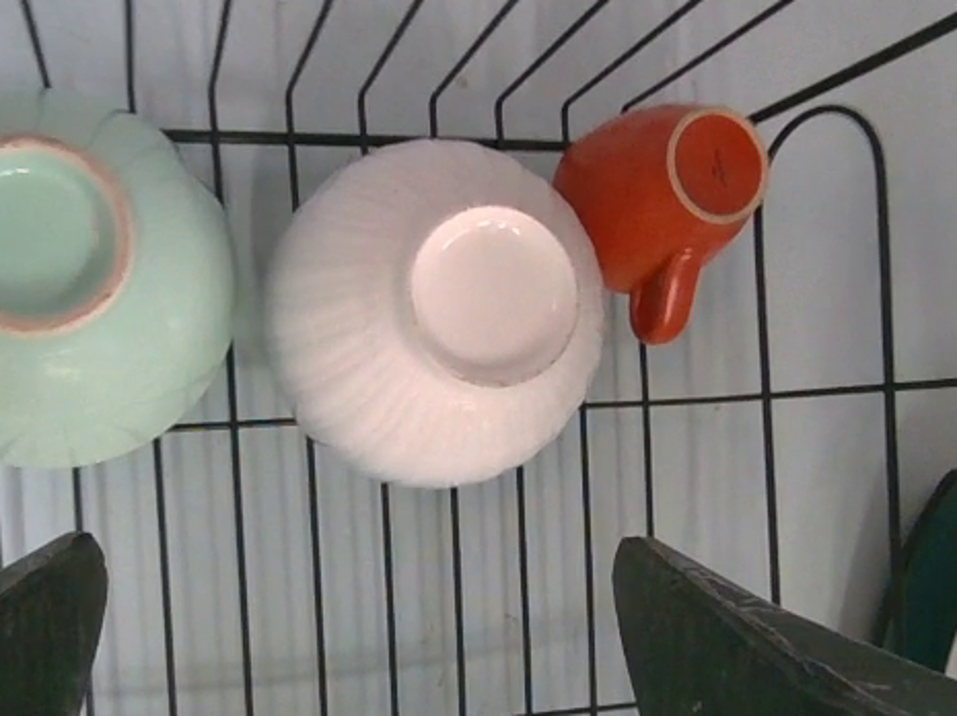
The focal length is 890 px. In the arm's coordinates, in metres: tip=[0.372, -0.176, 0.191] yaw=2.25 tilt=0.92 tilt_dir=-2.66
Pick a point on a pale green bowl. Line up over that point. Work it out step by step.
Pale green bowl: at (42, 284)
Spot straight below the gripper: (235, 506)
Error right in the image ~ -0.058 m
Error up in the image ~ 0.061 m
Image right, in the arm's axes = (cos(yaw), sin(yaw)) = (cos(2.25), sin(2.25)) = (-0.628, 0.778)
Image up, in the arm's axes = (-sin(yaw), cos(yaw)) = (-0.778, -0.628)
Move = error right * image right + error up * image up = -0.058 * (-0.628, 0.778) + 0.061 * (-0.778, -0.628) = (-0.011, -0.083) m
New position = tip + move = (0.372, -0.176) + (-0.011, -0.083) = (0.361, -0.259) m
Distance to move = sqrt((-0.011)**2 + (-0.083)**2) = 0.084 m
Lined up before the move (within 0.02 m)? 0.084 >= 0.02, so no
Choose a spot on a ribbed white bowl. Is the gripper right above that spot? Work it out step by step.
Ribbed white bowl: at (435, 278)
Spot straight below the gripper: (235, 506)
Error right in the image ~ 0.046 m
Error up in the image ~ 0.067 m
Image right, in the arm's axes = (cos(yaw), sin(yaw)) = (cos(2.25), sin(2.25)) = (-0.628, 0.778)
Image up, in the arm's axes = (-sin(yaw), cos(yaw)) = (-0.778, -0.628)
Move = error right * image right + error up * image up = 0.046 * (-0.628, 0.778) + 0.067 * (-0.778, -0.628) = (-0.081, -0.006) m
New position = tip + move = (0.372, -0.176) + (-0.081, -0.006) = (0.291, -0.182) m
Distance to move = sqrt((-0.081)**2 + (-0.006)**2) = 0.081 m
Lined up (within 0.02 m)? 0.081 >= 0.02, so no
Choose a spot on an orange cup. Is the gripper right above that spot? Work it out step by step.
Orange cup: at (659, 180)
Spot straight below the gripper: (235, 506)
Error right in the image ~ 0.125 m
Error up in the image ~ 0.104 m
Image right, in the arm's axes = (cos(yaw), sin(yaw)) = (cos(2.25), sin(2.25)) = (-0.628, 0.778)
Image up, in the arm's axes = (-sin(yaw), cos(yaw)) = (-0.778, -0.628)
Move = error right * image right + error up * image up = 0.125 * (-0.628, 0.778) + 0.104 * (-0.778, -0.628) = (-0.159, 0.032) m
New position = tip + move = (0.372, -0.176) + (-0.159, 0.032) = (0.213, -0.144) m
Distance to move = sqrt((-0.159)**2 + 0.032**2) = 0.162 m
Lined up (within 0.02 m)? 0.162 >= 0.02, so no
